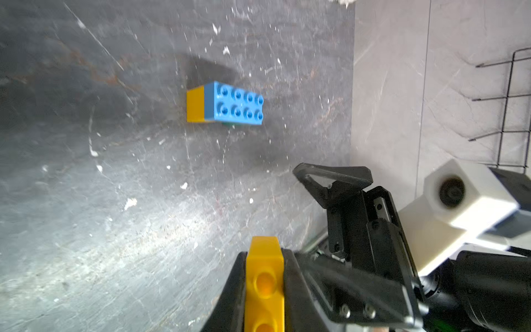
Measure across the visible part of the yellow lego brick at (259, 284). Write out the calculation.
Real size ≈ 1.4 cm
Edge pixels: (246, 284), (283, 284)
Apparent size = 283 - 246 = 37 px
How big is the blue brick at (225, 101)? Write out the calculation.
Real size ≈ 6.4 cm
Edge pixels: (204, 100), (262, 105)
Apparent size = √((262 - 204)² + (105 - 100)²) = 58 px
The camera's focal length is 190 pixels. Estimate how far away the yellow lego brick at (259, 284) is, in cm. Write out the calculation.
Distance = focal length · real size / apparent size = 190 · 1.4 / 37 = 7.2 cm
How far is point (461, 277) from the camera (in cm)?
15.7
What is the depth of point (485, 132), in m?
0.46
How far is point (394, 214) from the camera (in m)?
0.16
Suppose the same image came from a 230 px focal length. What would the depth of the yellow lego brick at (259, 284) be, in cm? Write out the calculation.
Distance = focal length · real size / apparent size = 230 · 1.4 / 37 = 8.7 cm
